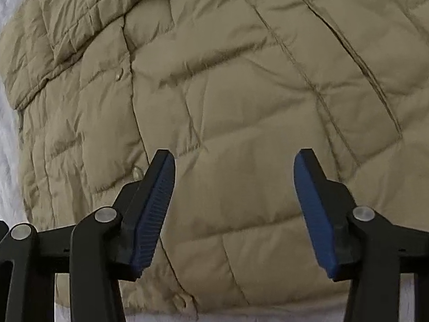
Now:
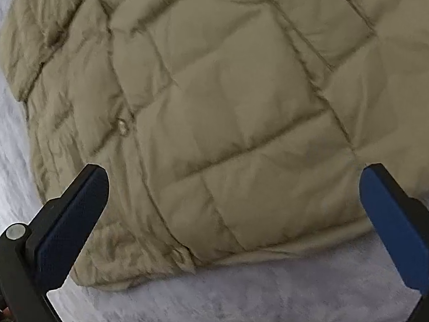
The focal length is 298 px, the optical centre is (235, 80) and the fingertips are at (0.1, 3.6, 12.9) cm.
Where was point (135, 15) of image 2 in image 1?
[168, 68]
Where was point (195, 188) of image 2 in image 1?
[212, 248]
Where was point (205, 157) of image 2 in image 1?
[228, 223]
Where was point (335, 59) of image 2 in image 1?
[363, 157]
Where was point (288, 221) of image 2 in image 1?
[297, 287]
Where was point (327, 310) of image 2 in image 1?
out of view
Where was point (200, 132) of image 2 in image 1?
[226, 201]
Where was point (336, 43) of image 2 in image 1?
[367, 143]
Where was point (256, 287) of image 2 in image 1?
out of view
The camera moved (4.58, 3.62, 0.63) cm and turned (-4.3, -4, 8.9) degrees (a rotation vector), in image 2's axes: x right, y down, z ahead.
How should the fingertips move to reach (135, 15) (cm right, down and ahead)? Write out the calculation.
Match in image 1: (168, 68)
Lens distortion: small
With the camera's turn undone = (168, 68) rotated by (4.3, 4, -8.9) degrees = (186, 55)
Disparity in x = 186 - 135 = 51 px
Pixels from centre = 186 - 235 = -49 px
Depth = (focal length · move right - pixels from centre · move ahead) / disparity = (298 · 4.58 - (-49) · 0.63) / 51 = (1364.84 - (-30.87)) / 51 = 1395.71 / 51 = 27.4 cm
Right of the camera ≈ -9.6 cm
Down from the camera ≈ -6.2 cm
Offset = (right, down, depth) - fingertips = (-9.6, -6.2, 27.4) - (0.1, 3.6, 12.9) = (-9.7, -9.8, 14.5) cm
Between the fingers? no
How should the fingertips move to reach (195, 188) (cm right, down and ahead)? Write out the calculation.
Match in image 1: (212, 248)
Lens distortion: significant, but it mostly cancels in the depth
With the camera's turn undone = (212, 248) rotated by (4.3, 4, -8.9) degrees = (257, 220)
Disparity in x = 257 - 195 = 62 px
Pixels from centre = 257 - 235 = 22 px
Depth = (focal length · move right - pixels from centre · move ahead) / disparity = (298 · 4.58 - 22 · 0.63) / 62 = (1364.84 - 13.86) / 62 = 1350.98 / 62 = 21.8 cm
Right of the camera ≈ -3.1 cm
Down from the camera ≈ 8.4 cm
Offset = (right, down, depth) - fingertips = (-3.1, 8.4, 21.8) - (0.1, 3.6, 12.9) = (-3.2, 4.8, 8.9) cm
Between the fingers? no
